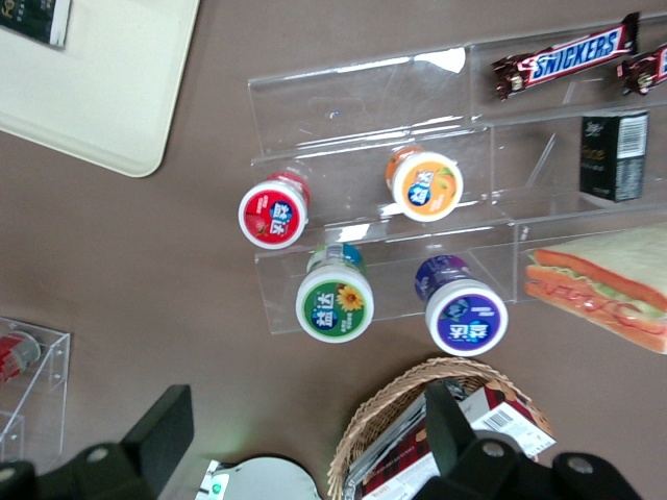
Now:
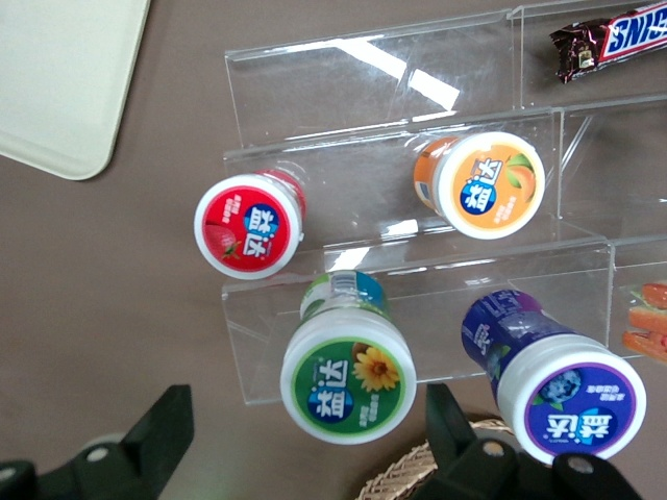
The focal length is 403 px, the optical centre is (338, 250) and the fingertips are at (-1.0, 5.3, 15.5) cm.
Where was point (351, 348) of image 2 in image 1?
[335, 286]
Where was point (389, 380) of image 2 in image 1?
[357, 304]
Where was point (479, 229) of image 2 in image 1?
[421, 215]
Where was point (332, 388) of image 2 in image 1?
[325, 309]
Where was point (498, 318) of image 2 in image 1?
[434, 272]
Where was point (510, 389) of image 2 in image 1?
[429, 311]
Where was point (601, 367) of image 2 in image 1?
[479, 296]
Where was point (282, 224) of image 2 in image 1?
[294, 213]
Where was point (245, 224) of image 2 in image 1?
[271, 214]
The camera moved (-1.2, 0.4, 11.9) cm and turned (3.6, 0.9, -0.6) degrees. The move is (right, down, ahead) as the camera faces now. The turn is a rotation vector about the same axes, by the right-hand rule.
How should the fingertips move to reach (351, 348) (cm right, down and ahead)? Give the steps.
In image 1: (335, 286)
Lens distortion: small
Without the rotation = (335, 286) rotated by (-3.6, -0.9, 0.6) degrees = (328, 312)
Shift in y = 312 - 348 = -36 px
Pixels from centre = 312 - 250 = 62 px
Depth = (focal length · move down - pixels from centre · move ahead) / shift = (403 · 0.4 - 62 · 11.9) / (-36) = (161.2 - 737.8) / (-36) = -576.6 / (-36) = 16.0 cm
Right of the camera = (x - centre x) · depth / focal length = (351 - 338) · 16.0 / 403 = 0.5 cm
Down from the camera = (y - centre y) · depth / focal length = (348 - 250) · 16.0 / 403 = 3.9 cm
Offset = (right, down, depth) - fingertips = (0.5, 3.9, 16.0) - (-1.0, 5.3, 15.5) = (1.5, -1.4, 0.5) cm
Is that point where the fingertips would close? maybe
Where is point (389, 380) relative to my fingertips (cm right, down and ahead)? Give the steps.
In image 1: (357, 304)
Lens distortion: small
Without the rotation = (357, 304) rotated by (-3.6, -0.9, 0.6) degrees = (350, 330)
Shift in y = 330 - 380 = -50 px
Pixels from centre = 330 - 250 = 80 px
Depth = (focal length · move down - pixels from centre · move ahead) / shift = (403 · 0.4 - 80 · 11.9) / (-50) = (161.2 - 952) / (-50) = -790.8 / (-50) = 15.8 cm
Right of the camera = (x - centre x) · depth / focal length = (389 - 338) · 15.8 / 403 = 2.0 cm
Down from the camera = (y - centre y) · depth / focal length = (380 - 250) · 15.8 / 403 = 5.1 cm
Offset = (right, down, depth) - fingertips = (2.0, 5.1, 15.8) - (-1.0, 5.3, 15.5) = (3.0, -0.2, 0.3) cm
Is that point where the fingertips would close? maybe
